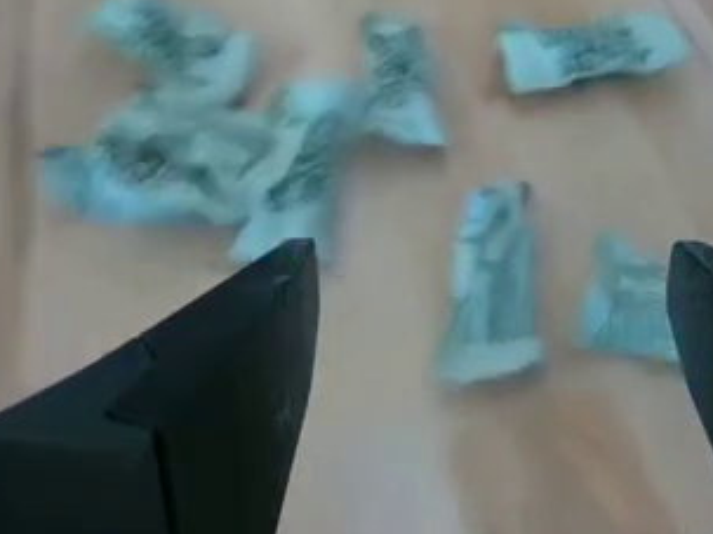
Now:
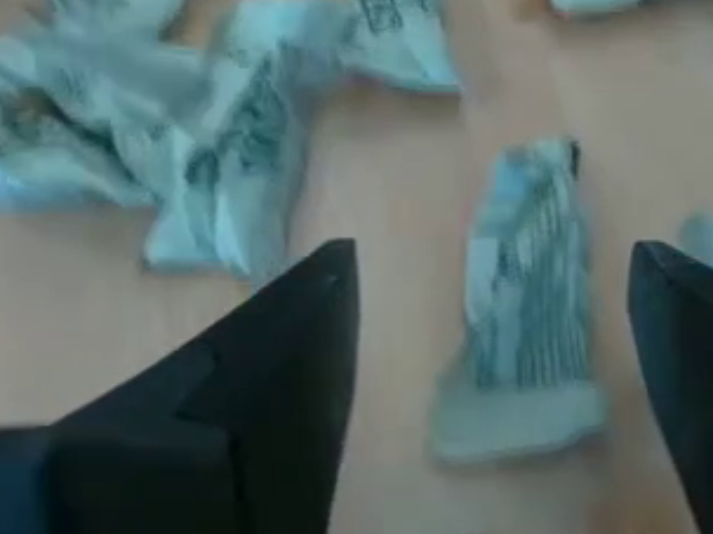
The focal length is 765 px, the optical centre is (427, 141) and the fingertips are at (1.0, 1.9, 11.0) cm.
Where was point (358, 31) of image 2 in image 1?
[375, 106]
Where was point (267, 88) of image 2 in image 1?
[315, 144]
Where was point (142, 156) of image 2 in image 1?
[230, 189]
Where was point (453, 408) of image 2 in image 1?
[447, 352]
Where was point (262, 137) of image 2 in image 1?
[315, 178]
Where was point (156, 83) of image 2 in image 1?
[237, 139]
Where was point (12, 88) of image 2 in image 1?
[133, 141]
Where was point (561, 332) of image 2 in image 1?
[517, 305]
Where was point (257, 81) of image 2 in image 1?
[308, 139]
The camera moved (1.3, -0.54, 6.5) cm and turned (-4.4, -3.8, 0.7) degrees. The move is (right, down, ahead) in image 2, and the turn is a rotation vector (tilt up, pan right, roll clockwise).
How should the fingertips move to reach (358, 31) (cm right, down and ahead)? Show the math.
Match in image 1: (375, 106)
Lens distortion: small
Without the rotation = (375, 106) rotated by (4.4, 3.8, -0.7) degrees = (425, 47)
Disparity in x = 425 - 358 = 67 px
Pixels from centre = 425 - 427 = -2 px
Depth = (focal length * move right - pixels from centre * move ahead) / disparity = (765 * 1.3 - (-2) * 6.5) / 67 = (994.5 - (-13)) / 67 = 1007.5 / 67 = 15.0 cm
Right of the camera = (x - centre x) * depth / focal length = (358 - 427) * 15.0 / 765 = -1.4 cm
Down from the camera = (y - centre y) * depth / focal length = (31 - 141) * 15.0 / 765 = -2.2 cm
Offset = (right, down, depth) - fingertips = (-1.4, -2.2, 15.0) - (1.0, 1.9, 11.0) = (-2.4, -4.1, 4.0) cm
Between the fingers? no
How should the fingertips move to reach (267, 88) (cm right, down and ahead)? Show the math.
Match in image 1: (315, 144)
Lens distortion: small
Without the rotation = (315, 144) rotated by (4.4, 3.8, -0.7) degrees = (366, 86)
Disparity in x = 366 - 267 = 99 px
Pixels from centre = 366 - 427 = -61 px
Depth = (focal length * move right - pixels from centre * move ahead) / disparity = (765 * 1.3 - (-61) * 6.5) / 99 = (994.5 - (-396.5)) / 99 = 1391 / 99 = 14.1 cm
Right of the camera = (x - centre x) * depth / focal length = (267 - 427) * 14.1 / 765 = -2.9 cm
Down from the camera = (y - centre y) * depth / focal length = (88 - 141) * 14.1 / 765 = -1.0 cm
Offset = (right, down, depth) - fingertips = (-2.9, -1.0, 14.1) - (1.0, 1.9, 11.0) = (-3.9, -2.9, 3.1) cm
Between the fingers? no
